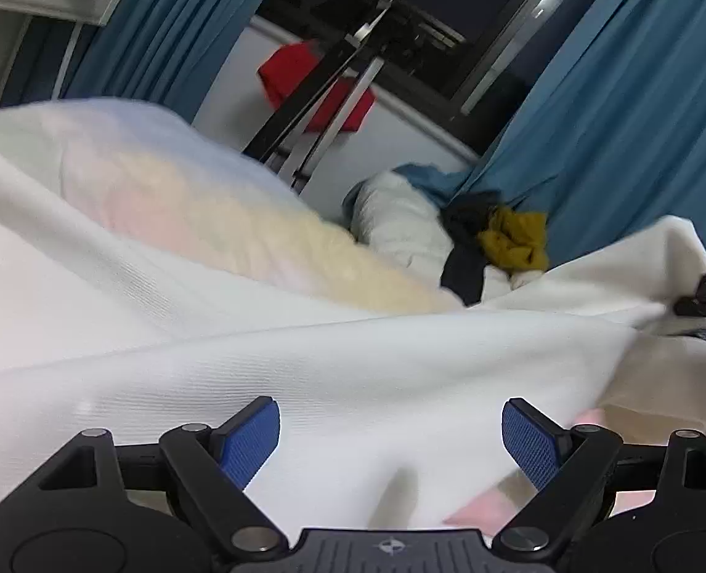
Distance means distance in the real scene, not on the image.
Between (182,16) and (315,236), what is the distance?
54.83 inches

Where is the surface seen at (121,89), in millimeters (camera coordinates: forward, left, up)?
(1452, 876, 732)

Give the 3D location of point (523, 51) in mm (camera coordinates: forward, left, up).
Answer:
(1636, -681, 983)

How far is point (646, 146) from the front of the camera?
1.497 m

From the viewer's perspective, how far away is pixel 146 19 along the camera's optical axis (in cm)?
136.8

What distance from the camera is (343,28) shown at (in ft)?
5.321

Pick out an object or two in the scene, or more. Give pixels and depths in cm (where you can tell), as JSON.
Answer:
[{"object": "white ribbed garment", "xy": [326, 359]}, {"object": "pastel bed cover", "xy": [191, 212], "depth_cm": 37.1}]

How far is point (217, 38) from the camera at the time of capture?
1.440 m

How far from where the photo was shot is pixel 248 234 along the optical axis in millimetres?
409

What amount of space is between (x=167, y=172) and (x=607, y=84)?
1599 millimetres

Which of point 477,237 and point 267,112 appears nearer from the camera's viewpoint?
point 477,237

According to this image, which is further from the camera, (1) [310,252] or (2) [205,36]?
(2) [205,36]

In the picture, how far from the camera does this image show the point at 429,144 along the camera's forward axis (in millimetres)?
1625

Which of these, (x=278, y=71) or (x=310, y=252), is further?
(x=278, y=71)

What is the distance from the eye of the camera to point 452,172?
5.376ft

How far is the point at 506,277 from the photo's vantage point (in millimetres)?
1253

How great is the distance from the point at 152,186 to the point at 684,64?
1.986 meters

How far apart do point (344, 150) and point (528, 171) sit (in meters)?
0.671
